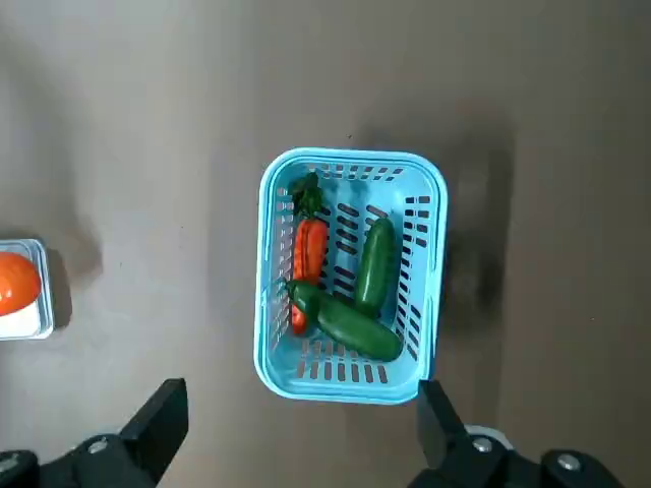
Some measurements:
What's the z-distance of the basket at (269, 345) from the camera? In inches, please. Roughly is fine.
18 in.
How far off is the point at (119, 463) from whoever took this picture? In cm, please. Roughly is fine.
9 cm.
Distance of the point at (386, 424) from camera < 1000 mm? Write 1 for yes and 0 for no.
1
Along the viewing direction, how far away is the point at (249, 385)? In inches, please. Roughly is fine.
24 in.
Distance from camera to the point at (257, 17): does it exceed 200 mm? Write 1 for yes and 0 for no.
1
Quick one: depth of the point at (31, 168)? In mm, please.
570 mm.
